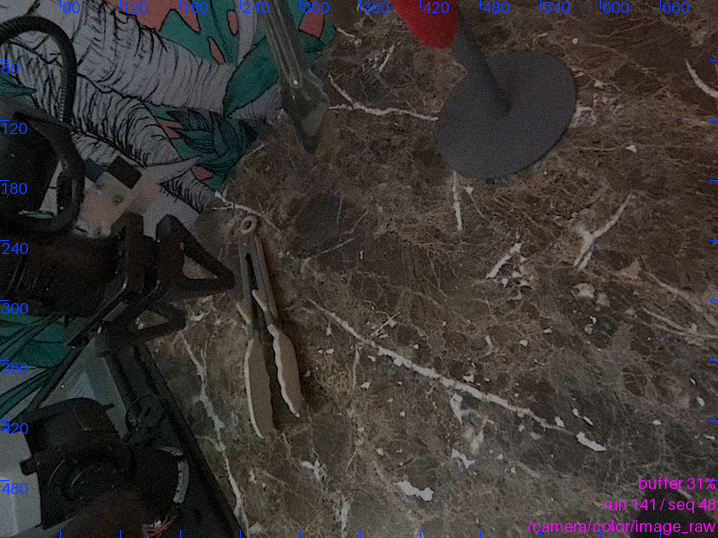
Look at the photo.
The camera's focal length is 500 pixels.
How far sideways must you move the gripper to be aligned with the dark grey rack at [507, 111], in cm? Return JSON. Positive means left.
{"left_cm": -12.1}
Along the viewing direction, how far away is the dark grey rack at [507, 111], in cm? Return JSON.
{"result_cm": 48.9}
